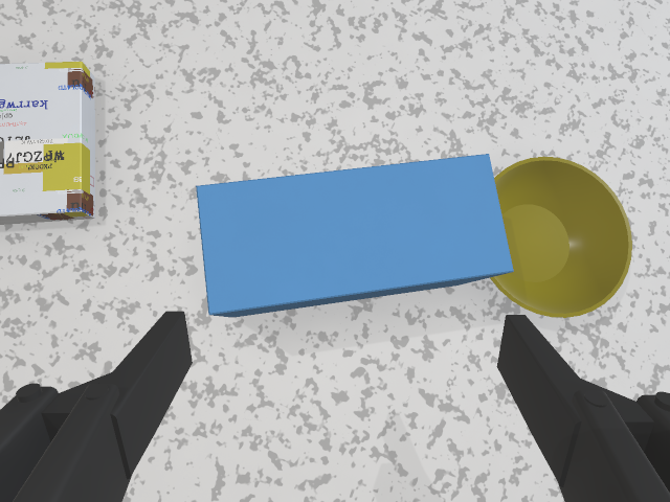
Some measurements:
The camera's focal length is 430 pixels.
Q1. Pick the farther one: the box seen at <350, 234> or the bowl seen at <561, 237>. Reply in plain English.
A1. Checking the box seen at <350, 234> against the bowl seen at <561, 237>, the farther from the camera turns out to be the bowl.

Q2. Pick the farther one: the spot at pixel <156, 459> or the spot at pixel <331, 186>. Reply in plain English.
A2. Checking the spot at pixel <156, 459> against the spot at pixel <331, 186>, the farther from the camera turns out to be the spot at pixel <156, 459>.

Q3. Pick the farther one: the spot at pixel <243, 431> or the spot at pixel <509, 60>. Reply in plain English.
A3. Checking the spot at pixel <243, 431> against the spot at pixel <509, 60>, the farther from the camera turns out to be the spot at pixel <509, 60>.

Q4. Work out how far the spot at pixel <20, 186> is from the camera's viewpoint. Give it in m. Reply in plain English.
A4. Looking through the camera, the spot at pixel <20, 186> is about 0.307 m away.

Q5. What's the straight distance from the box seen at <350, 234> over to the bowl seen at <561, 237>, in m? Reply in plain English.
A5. The direct distance between the box seen at <350, 234> and the bowl seen at <561, 237> works out to 0.206 m.

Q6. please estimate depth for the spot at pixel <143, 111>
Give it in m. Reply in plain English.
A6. The camera's distance to the spot at pixel <143, 111> comes out to 0.348 m.

